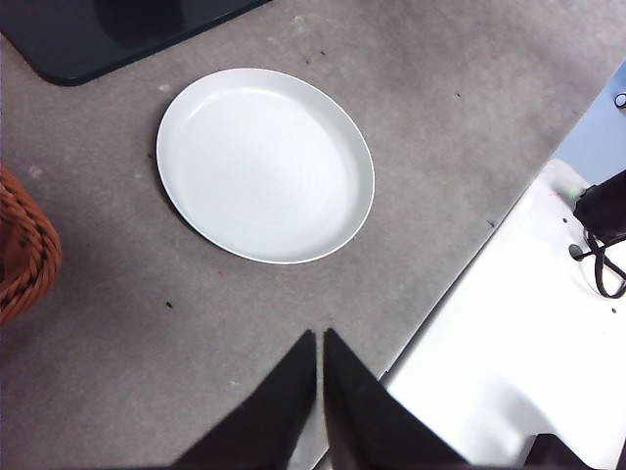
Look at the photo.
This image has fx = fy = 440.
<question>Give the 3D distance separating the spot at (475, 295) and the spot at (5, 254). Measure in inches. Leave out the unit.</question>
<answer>14.5</answer>
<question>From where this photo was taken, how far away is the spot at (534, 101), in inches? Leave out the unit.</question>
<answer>22.2</answer>
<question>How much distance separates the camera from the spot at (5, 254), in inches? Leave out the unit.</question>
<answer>10.5</answer>
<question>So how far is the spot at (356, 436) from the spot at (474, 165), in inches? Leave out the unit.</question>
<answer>17.9</answer>
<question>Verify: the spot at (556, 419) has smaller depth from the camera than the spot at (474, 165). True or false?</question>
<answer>true</answer>
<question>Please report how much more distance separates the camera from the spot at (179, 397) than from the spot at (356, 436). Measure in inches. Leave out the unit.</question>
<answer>8.9</answer>
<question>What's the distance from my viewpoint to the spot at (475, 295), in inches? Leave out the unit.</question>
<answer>16.4</answer>
